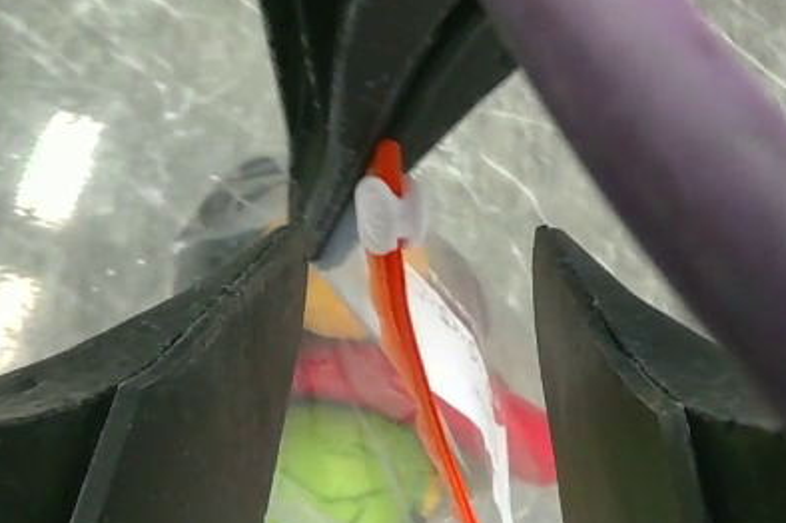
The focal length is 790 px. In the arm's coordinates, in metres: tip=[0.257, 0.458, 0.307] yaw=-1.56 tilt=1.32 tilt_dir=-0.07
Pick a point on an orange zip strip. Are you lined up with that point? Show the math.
Orange zip strip: at (386, 270)
Going straight down, the gripper lands at: (387, 274)
Offset right in the picture: about 0.000 m
Offset up in the picture: about 0.001 m
Picture right, in the arm's axes = (cos(yaw), sin(yaw)) = (cos(-1.56), sin(-1.56)) = (0.011, -1.000)
Picture up, in the arm's axes = (-sin(yaw), cos(yaw)) = (1.000, 0.011)
Move = offset right * picture right + offset up * picture up = 0.000 * (0.011, -1.000) + 0.001 * (1.000, 0.011) = (0.001, 0.000) m
Target = tip + move = (0.257, 0.458) + (0.001, 0.000) = (0.258, 0.458) m
Distance to move = sqrt(0.001^2 + 0.000^2) = 0.001 m
Lined up (within 0.02 m)? 0.001 < 0.02, so yes
